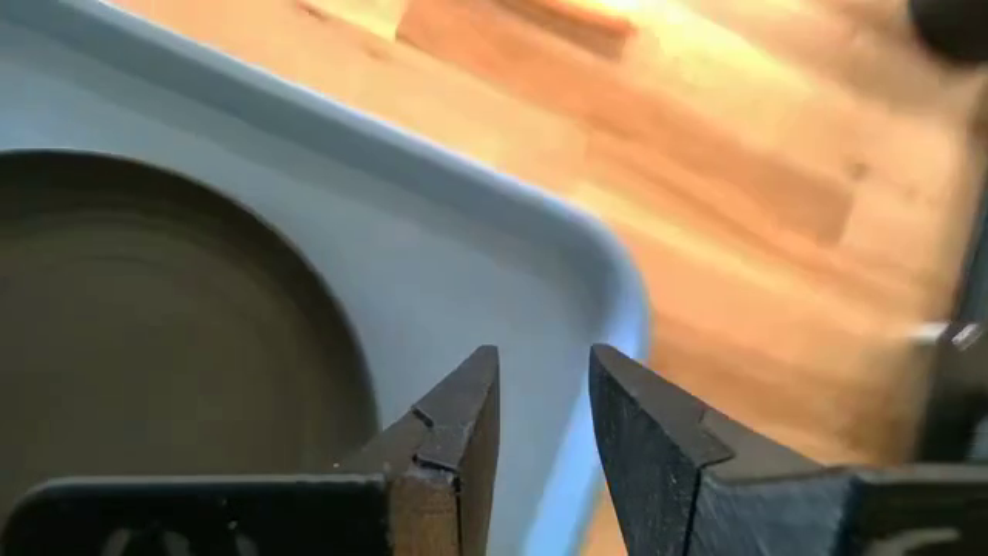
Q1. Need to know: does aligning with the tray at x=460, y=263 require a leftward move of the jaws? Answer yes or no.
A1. Yes.

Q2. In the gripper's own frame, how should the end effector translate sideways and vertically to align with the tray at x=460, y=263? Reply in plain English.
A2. You'd move 3.3 cm to the left and 3.0 cm down.

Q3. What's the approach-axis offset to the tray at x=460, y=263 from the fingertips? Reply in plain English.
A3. The tray at x=460, y=263 is 15.6 cm ahead.

